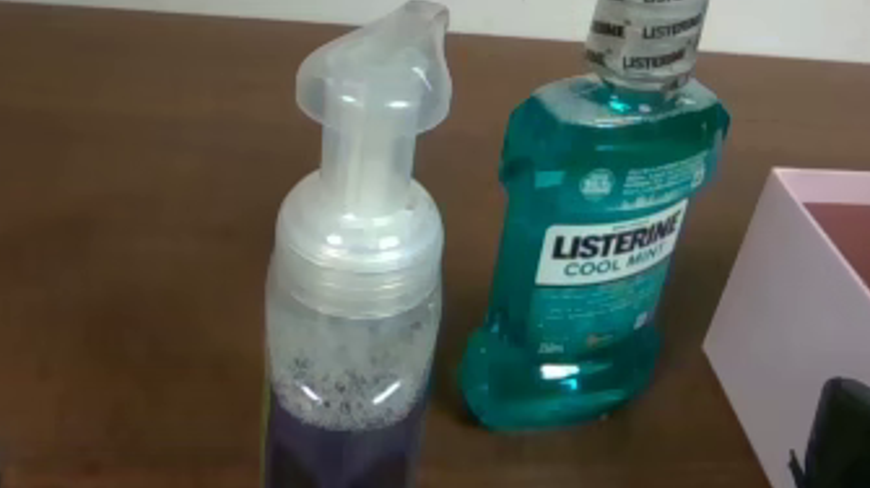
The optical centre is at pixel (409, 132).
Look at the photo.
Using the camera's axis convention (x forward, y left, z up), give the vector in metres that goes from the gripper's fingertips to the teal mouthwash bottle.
[0.152, -0.062, 0.034]
